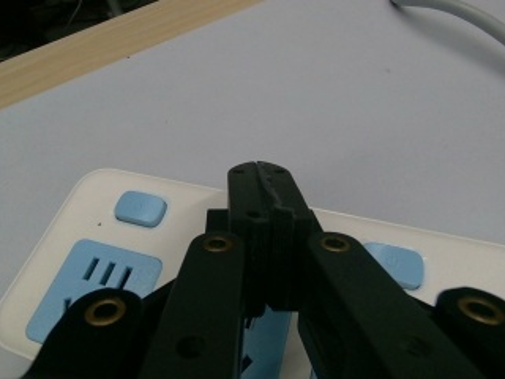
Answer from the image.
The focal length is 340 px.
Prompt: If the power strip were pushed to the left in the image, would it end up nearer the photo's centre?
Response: No

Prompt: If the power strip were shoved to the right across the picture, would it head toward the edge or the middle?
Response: The middle

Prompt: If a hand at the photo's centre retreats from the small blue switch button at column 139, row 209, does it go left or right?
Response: Right

